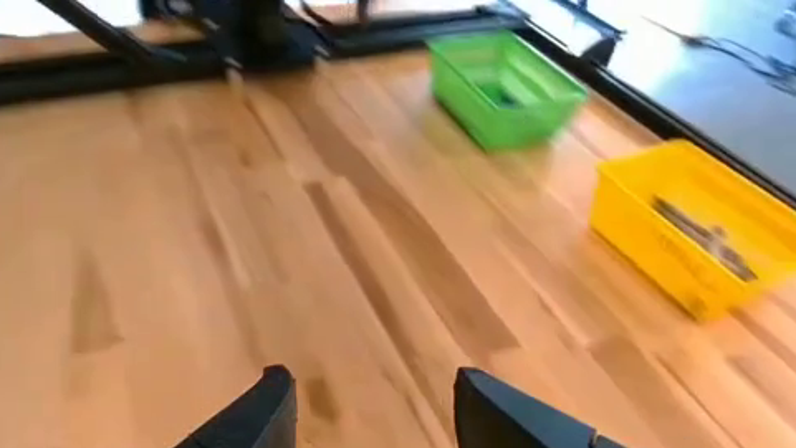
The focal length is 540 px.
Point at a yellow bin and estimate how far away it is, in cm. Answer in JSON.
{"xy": [695, 195], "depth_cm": 48.0}
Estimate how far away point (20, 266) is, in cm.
41.5
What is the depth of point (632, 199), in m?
0.425
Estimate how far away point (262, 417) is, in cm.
8.0
